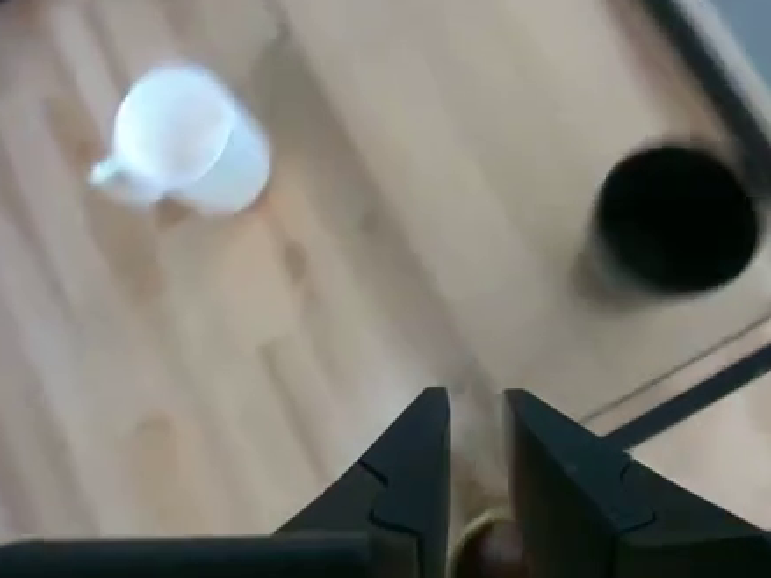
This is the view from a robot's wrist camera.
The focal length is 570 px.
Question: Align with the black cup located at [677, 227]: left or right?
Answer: right

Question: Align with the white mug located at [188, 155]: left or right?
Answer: left

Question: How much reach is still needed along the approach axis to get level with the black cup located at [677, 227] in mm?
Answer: 198 mm

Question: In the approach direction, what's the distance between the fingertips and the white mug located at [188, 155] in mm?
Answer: 322 mm

